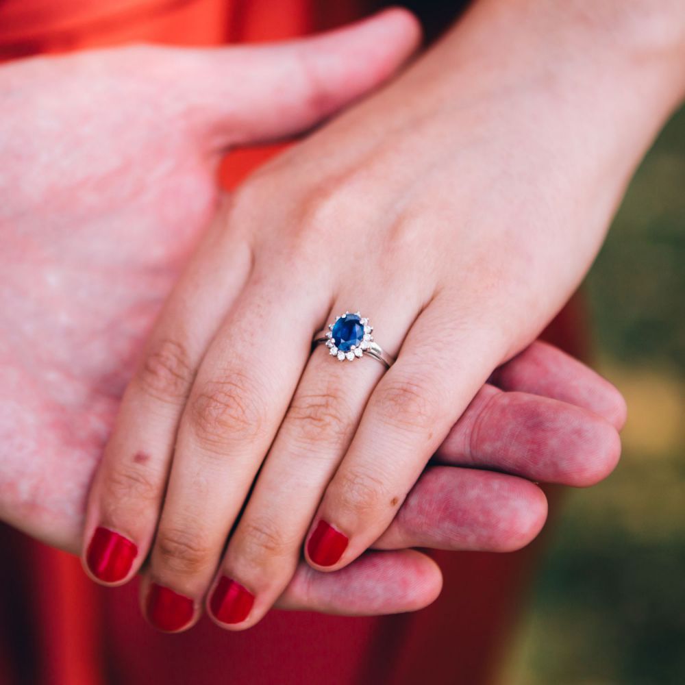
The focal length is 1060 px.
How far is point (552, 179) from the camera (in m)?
0.278
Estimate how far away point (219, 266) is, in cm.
27.8
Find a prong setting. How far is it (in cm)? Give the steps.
Position in the image: (349, 336)
Opposite edges: (338, 358), (360, 314)
Size in the image = √((360 - 338)² + (358 - 314)²) = 49 px
Physical size ≈ 1.2 cm
Distance from the camera = focal length · physical size / size in the image = 1060 · 1.2 / 49 = 26.0 cm
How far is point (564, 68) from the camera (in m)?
0.292
